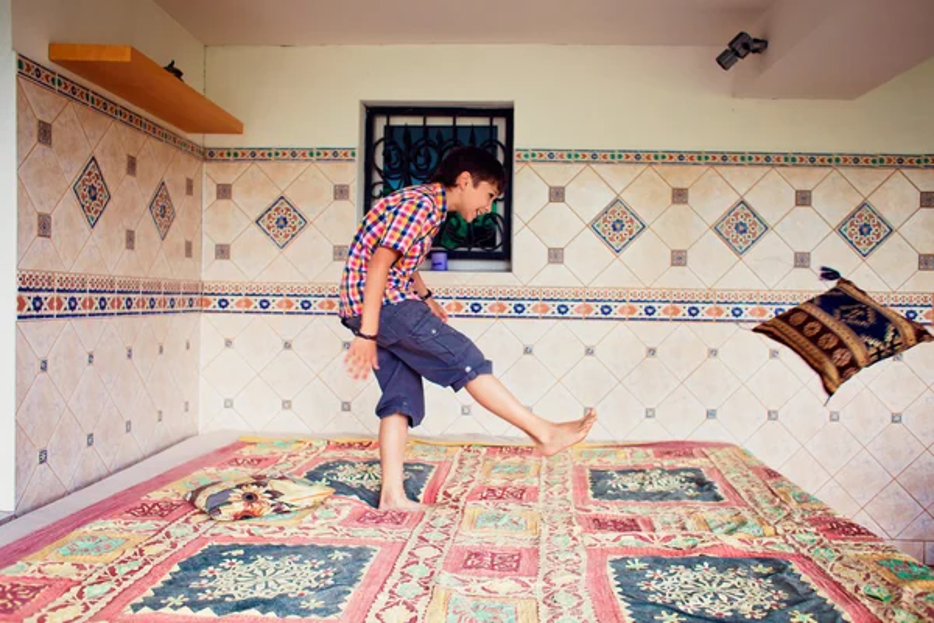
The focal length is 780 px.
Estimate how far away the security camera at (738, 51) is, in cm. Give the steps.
Edges: (717, 64), (766, 39)
True size ≈ 22.4 cm
Size in pixels = sqrt((766 - 717)^2 + (64 - 39)^2) = 55 px
Distance from the camera = focal length * true size / size in pixels = 780 * 22.4 / 55 = 317.7 cm
